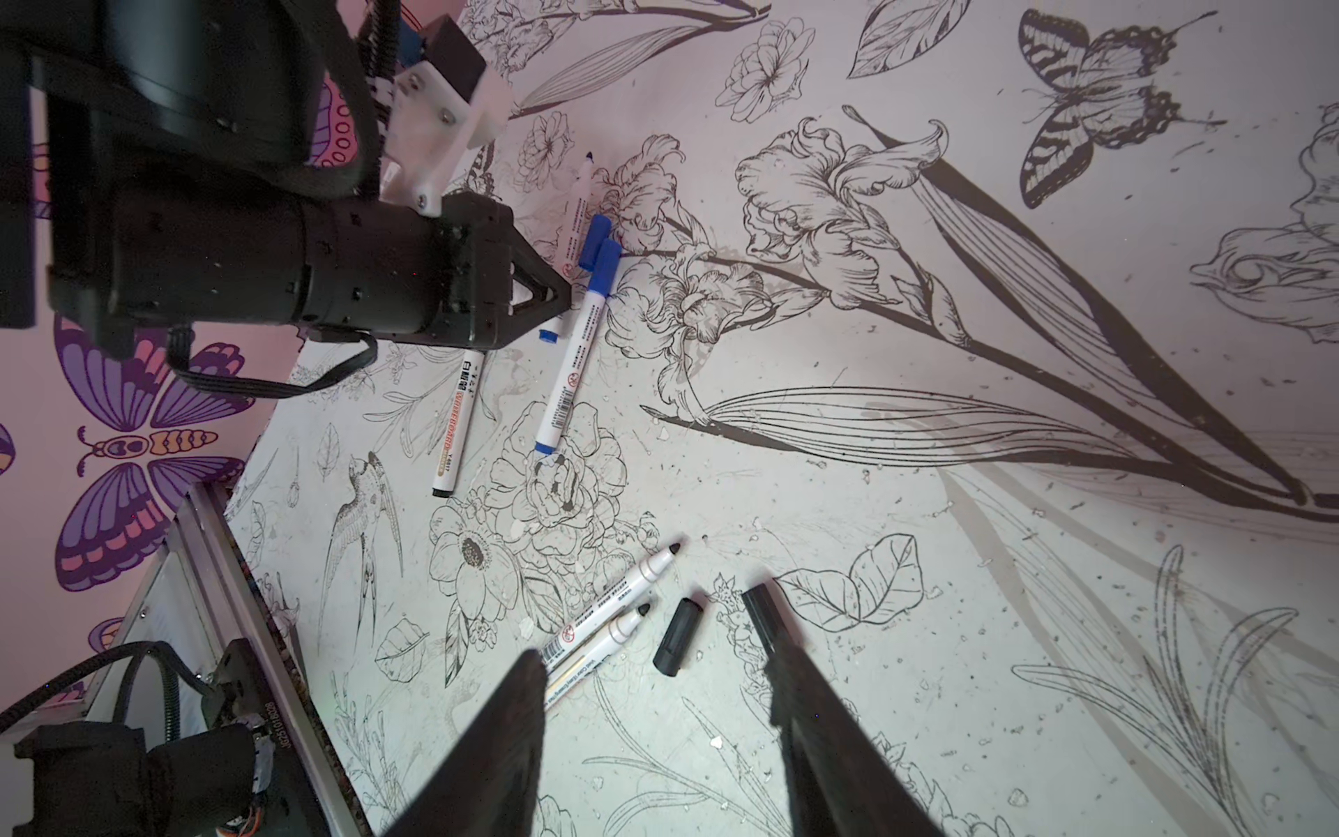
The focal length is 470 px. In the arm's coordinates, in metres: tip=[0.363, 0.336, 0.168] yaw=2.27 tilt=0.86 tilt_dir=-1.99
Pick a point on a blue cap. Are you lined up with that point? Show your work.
Blue cap: pixel (602, 224)
Where the gripper would land, going straight down: (798, 603)
Error right in the picture ≈ -0.106 m
Error up in the picture ≈ 0.221 m
Picture right, in the arm's axes = (cos(yaw), sin(yaw)) = (cos(2.27), sin(2.27)) = (-0.644, 0.765)
Picture up, in the arm's axes = (-sin(yaw), cos(yaw)) = (-0.765, -0.644)
Move = error right × picture right + error up × picture up = -0.106 × (-0.644, 0.765) + 0.221 × (-0.765, -0.644) = (-0.101, -0.223) m
New position = tip + move = (0.363, 0.336) + (-0.101, -0.223) = (0.262, 0.113) m
Distance to move = √((-0.101)² + (-0.223)²) = 0.245 m
Lined up (within 0.02 m)? 0.245 ≥ 0.02, so no
